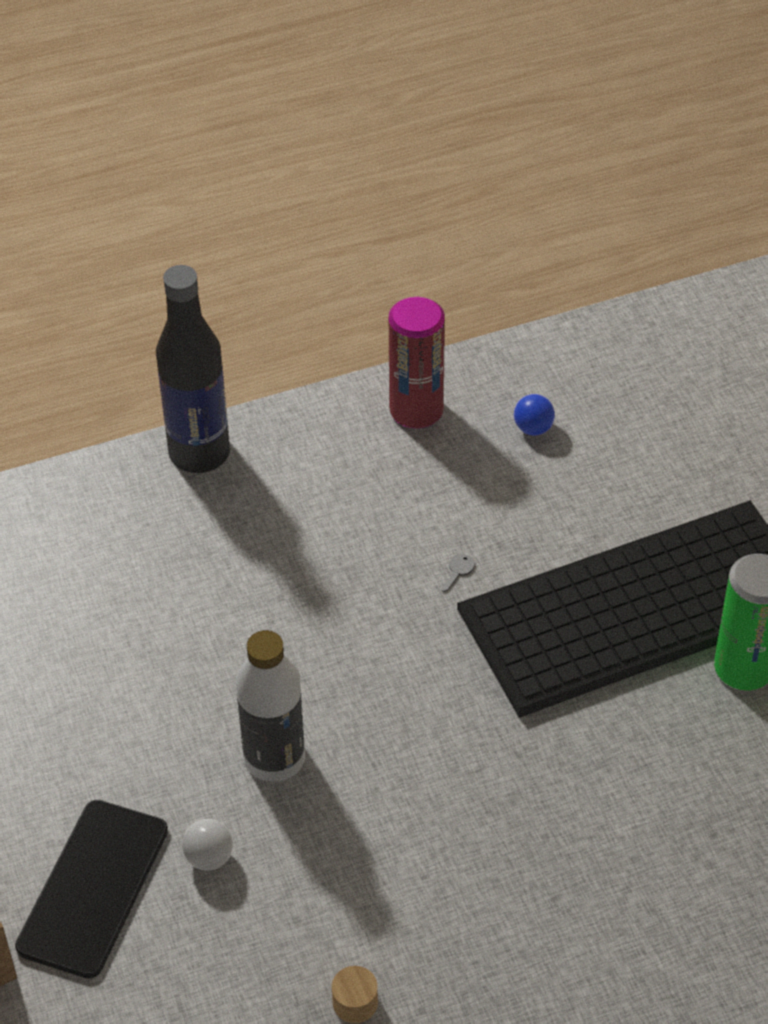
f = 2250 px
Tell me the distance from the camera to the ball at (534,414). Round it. About 2.1 m
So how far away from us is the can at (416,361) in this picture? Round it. About 2.1 m
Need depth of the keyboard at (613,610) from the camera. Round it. About 2.0 m
